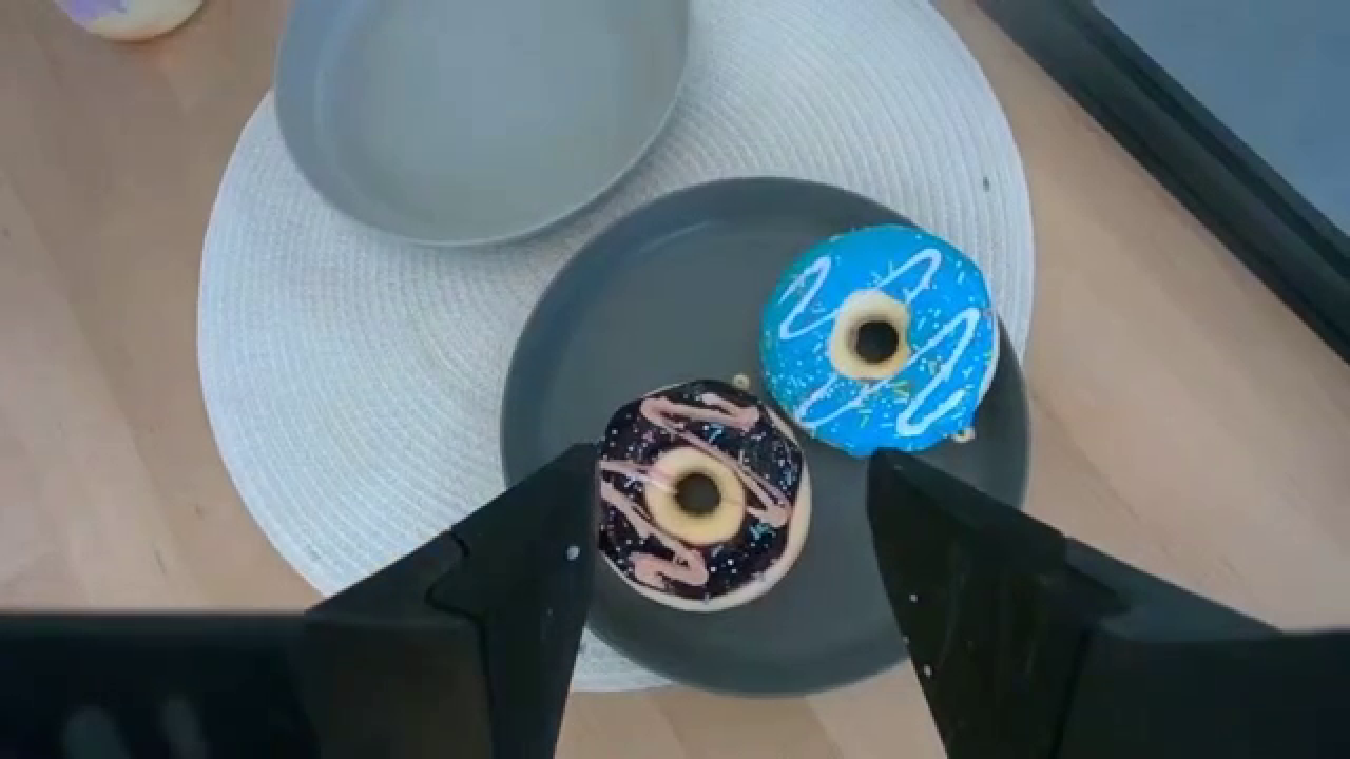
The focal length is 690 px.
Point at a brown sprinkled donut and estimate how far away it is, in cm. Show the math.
Position in the image: (642, 517)
Endpoints: (704, 380), (704, 612)
Apparent span = 612 - 380 = 232 px
True span ~ 7.9 cm
Distance from the camera = focal length * true span / apparent span = 690 * 7.9 / 232 = 23.5 cm
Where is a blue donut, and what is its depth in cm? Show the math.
Position in the image: (927, 391)
Endpoints: (760, 340), (998, 340)
Apparent span = 998 - 760 = 238 px
True span ~ 7.9 cm
Distance from the camera = focal length * true span / apparent span = 690 * 7.9 / 238 = 22.9 cm
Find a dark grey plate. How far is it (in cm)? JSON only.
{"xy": [562, 401], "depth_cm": 27.0}
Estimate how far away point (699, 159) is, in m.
0.30
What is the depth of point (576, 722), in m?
0.24
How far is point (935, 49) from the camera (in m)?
0.29
